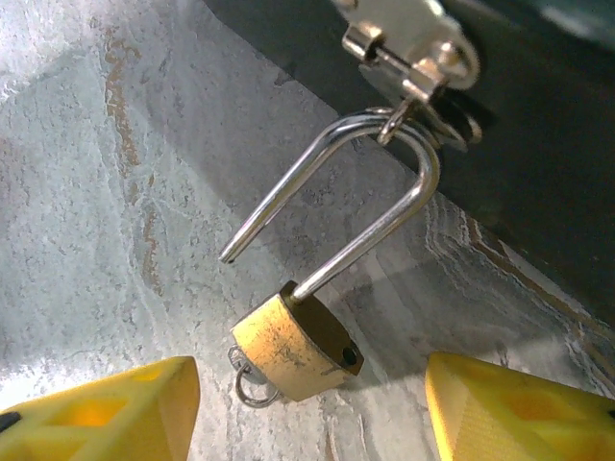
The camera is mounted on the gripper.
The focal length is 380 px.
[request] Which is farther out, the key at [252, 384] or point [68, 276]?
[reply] Point [68, 276]
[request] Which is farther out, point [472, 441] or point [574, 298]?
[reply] Point [574, 298]
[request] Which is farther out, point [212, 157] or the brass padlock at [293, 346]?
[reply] Point [212, 157]
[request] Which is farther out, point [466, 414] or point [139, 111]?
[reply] Point [139, 111]
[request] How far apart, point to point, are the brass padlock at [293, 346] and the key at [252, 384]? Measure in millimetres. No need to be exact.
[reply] 38 mm
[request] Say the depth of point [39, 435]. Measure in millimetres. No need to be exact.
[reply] 58 mm
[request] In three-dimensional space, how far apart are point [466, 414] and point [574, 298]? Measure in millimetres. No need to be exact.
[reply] 49 mm
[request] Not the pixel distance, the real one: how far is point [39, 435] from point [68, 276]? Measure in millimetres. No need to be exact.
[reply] 114 mm
